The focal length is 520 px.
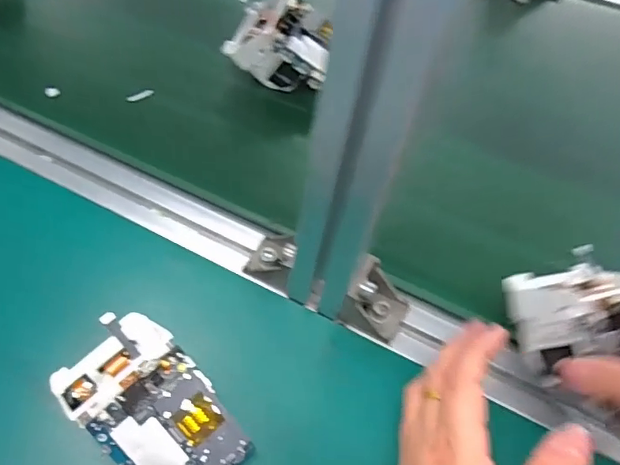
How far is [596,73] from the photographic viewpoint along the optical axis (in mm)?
622

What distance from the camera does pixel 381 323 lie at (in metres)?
0.366

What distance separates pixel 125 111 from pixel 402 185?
0.253 metres

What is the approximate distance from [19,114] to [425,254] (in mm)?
375

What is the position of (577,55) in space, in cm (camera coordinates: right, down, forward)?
(26.6, -17.5, 62.3)

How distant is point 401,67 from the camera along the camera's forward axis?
20.8 centimetres

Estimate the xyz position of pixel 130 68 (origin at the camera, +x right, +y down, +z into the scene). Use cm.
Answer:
(-17.5, -15.5, 49.7)

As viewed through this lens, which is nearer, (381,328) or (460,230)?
(381,328)

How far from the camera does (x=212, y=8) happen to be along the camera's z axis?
53.6 cm

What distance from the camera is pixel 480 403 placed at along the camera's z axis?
0.273 meters

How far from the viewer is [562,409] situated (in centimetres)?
35.6

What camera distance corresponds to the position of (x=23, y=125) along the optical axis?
44.5cm

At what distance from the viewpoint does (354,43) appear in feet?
0.678

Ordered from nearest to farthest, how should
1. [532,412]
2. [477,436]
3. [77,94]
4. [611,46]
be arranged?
[477,436] → [532,412] → [77,94] → [611,46]

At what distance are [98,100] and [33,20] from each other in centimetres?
13.9

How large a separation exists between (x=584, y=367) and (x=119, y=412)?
25.8cm

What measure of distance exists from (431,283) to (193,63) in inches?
11.73

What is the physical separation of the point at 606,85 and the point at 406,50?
50.2 cm

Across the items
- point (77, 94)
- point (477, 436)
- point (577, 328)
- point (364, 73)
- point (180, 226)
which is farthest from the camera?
point (77, 94)

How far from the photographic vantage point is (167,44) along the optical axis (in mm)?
513

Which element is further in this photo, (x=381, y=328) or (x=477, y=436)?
(x=381, y=328)

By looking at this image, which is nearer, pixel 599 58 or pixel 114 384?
pixel 114 384

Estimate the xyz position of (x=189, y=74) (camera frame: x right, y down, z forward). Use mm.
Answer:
(-117, -145, 496)
